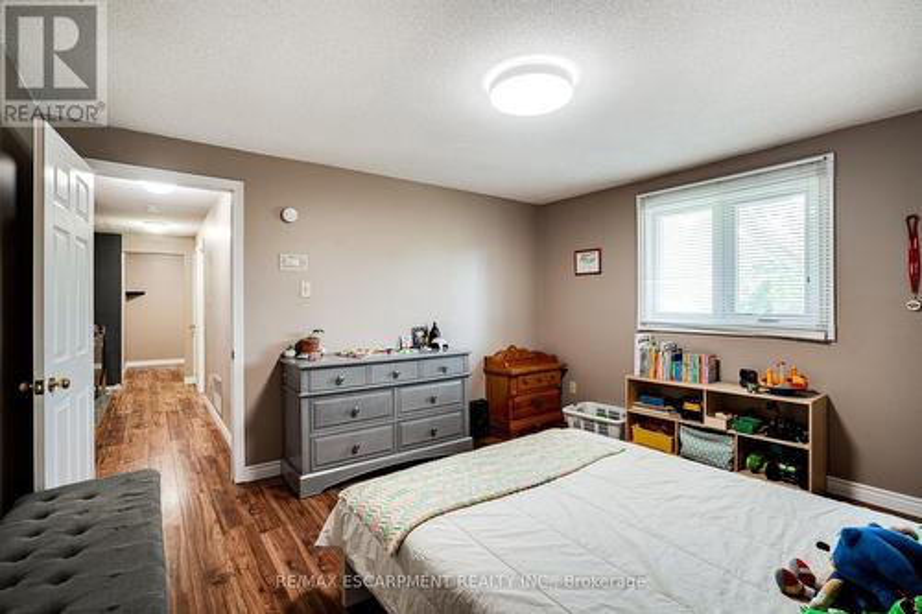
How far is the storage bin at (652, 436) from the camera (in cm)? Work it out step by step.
Endpoints: (630, 432), (674, 444)
True size ≈ 37.4 cm
Apparent size = √((674 − 630)² + (444 − 432)²) = 46 px
Focal length ≈ 430 px
Distance = focal length × true size / apparent size = 430 × 37.4 / 46 = 349.6 cm
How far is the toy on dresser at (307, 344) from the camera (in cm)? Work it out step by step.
Endpoints: (314, 329), (314, 359)
True size ≈ 23.3 cm
Apparent size = 359 − 329 = 30 px
Distance = focal length × true size / apparent size = 430 × 23.3 / 30 = 334.0 cm
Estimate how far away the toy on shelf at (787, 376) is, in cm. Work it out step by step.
Endpoints: (759, 380), (808, 380)
True size ≈ 34.3 cm
Apparent size = 808 − 759 = 49 px
Distance = focal length × true size / apparent size = 430 × 34.3 / 49 = 301.0 cm
